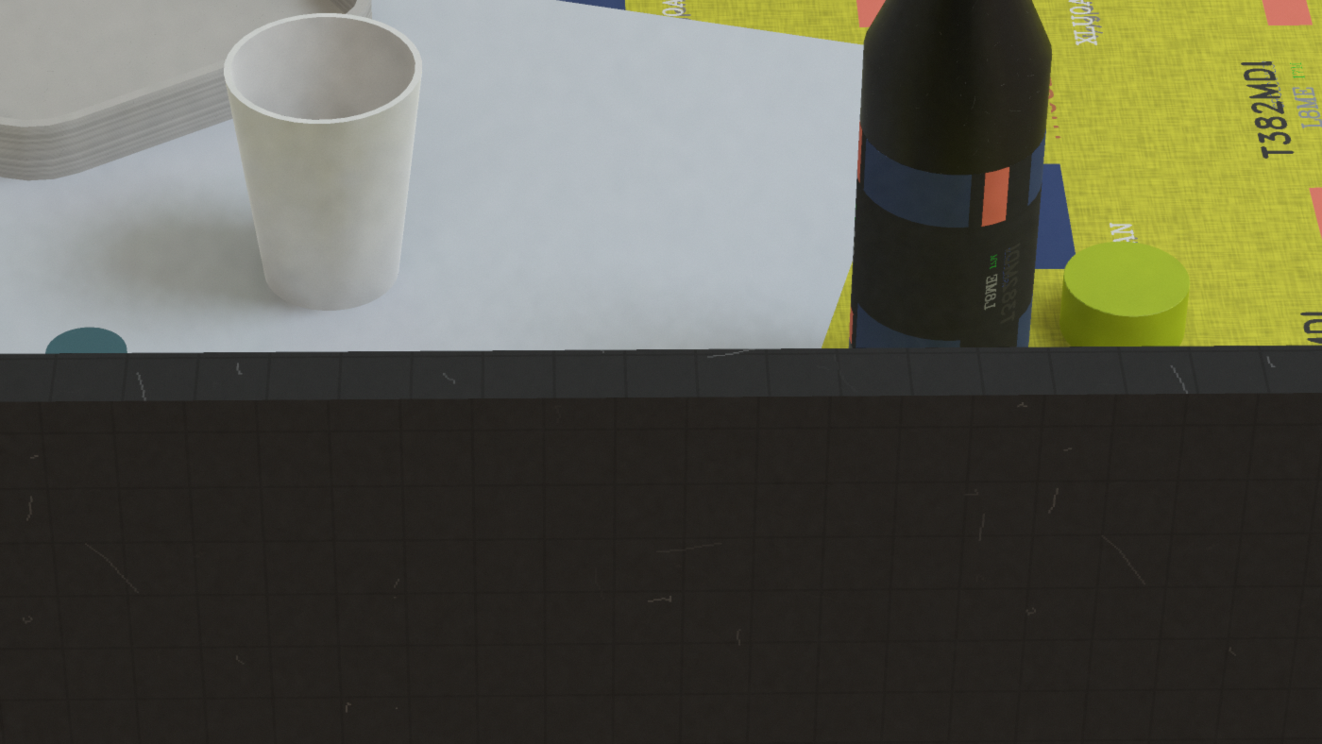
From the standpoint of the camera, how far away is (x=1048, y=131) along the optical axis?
2.03 metres

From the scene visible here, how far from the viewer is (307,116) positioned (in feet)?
6.31

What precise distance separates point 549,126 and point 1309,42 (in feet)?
1.23

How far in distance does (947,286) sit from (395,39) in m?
0.28

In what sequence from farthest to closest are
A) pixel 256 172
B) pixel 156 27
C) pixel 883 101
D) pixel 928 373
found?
1. pixel 156 27
2. pixel 256 172
3. pixel 883 101
4. pixel 928 373

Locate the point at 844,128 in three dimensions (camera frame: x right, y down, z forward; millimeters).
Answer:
(86, -114, 2028)

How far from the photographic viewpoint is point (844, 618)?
1150mm

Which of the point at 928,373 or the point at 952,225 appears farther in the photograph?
the point at 952,225

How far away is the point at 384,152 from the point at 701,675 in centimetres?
73.2

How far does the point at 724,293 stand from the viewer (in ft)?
6.32

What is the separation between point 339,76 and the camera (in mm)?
1914

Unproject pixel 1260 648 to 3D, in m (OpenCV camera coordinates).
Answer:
(0.160, 0.074, 1.161)

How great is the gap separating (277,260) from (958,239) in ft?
1.06

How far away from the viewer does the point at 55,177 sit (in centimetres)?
198.8

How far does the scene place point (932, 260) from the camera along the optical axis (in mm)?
1767

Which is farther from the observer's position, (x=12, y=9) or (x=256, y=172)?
(x=12, y=9)

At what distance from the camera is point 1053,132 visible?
79.84 inches

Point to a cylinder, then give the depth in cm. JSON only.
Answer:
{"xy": [1124, 296], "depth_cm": 188.2}
